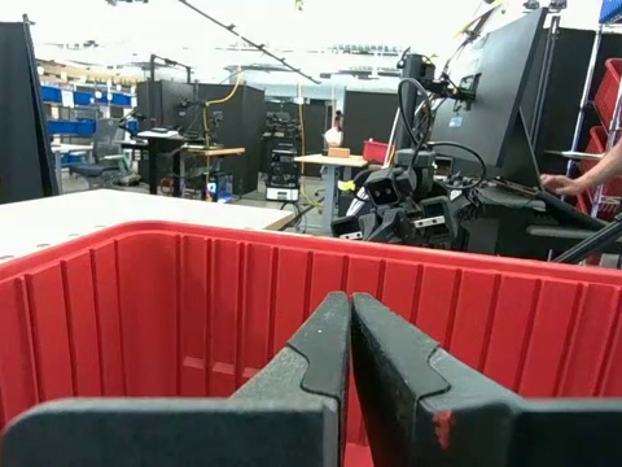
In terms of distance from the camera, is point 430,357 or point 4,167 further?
point 4,167

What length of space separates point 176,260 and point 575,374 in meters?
0.362

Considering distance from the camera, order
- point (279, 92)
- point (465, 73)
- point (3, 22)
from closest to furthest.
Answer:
point (465, 73)
point (3, 22)
point (279, 92)

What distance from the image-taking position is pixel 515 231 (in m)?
1.317

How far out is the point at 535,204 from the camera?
1.307 metres

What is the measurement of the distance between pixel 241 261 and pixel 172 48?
6.062 meters

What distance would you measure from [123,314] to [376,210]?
0.376 m

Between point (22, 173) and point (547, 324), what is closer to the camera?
point (547, 324)

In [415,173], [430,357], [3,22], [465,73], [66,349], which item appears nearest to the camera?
[430,357]

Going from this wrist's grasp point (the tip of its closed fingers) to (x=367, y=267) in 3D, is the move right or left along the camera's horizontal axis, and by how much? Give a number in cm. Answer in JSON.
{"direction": "right", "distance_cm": 3.8}

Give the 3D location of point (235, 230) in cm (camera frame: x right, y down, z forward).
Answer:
(-7.0, -0.3, 38.9)

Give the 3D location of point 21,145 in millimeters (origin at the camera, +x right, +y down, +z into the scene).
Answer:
(-2415, -729, 3467)

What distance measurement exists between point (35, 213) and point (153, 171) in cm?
350.8

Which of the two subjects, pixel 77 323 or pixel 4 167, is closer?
pixel 77 323

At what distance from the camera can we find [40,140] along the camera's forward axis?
347.3cm

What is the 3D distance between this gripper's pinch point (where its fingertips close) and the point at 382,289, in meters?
0.255

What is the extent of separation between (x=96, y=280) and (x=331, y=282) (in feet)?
0.639

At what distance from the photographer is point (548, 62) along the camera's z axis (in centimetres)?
231.3

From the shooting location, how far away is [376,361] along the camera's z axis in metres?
0.078

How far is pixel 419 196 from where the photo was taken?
24.67 inches

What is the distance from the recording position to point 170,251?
1.300ft

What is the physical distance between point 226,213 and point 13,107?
3186mm

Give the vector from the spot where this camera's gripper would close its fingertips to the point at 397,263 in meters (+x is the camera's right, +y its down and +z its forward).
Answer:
(0.062, 0.006, 0.243)

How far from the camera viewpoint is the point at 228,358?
40.1 cm

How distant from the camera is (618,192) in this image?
1962mm

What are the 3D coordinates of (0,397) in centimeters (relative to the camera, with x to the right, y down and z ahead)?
(-19.8, 10.5, 26.3)

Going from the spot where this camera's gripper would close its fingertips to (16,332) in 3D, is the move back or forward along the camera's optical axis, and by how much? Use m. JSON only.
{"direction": "forward", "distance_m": 0.162}
